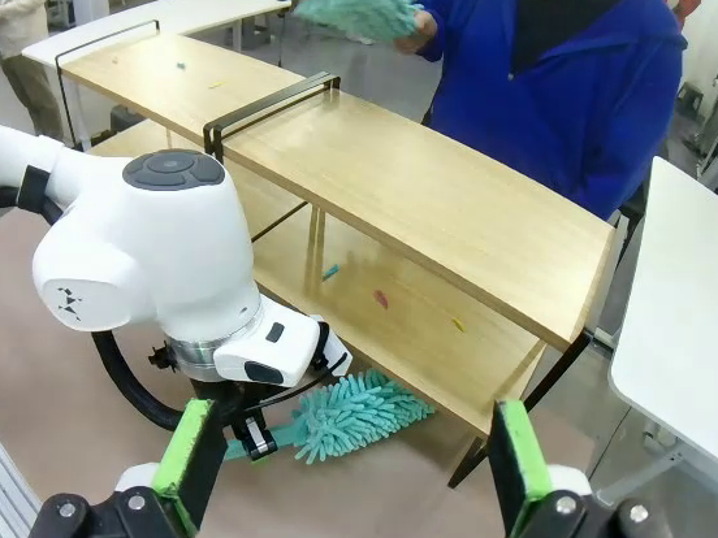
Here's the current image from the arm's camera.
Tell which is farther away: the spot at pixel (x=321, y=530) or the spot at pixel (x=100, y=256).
The spot at pixel (x=321, y=530).
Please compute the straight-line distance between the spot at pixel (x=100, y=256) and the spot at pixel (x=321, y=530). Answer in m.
Approx. 0.434 m.
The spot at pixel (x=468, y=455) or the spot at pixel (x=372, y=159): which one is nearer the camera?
The spot at pixel (x=372, y=159).
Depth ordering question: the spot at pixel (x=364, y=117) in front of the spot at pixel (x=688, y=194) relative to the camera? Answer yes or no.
Yes.
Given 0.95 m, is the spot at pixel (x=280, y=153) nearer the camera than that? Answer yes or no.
Yes.
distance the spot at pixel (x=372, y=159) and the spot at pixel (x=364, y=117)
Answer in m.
Approx. 0.092 m.
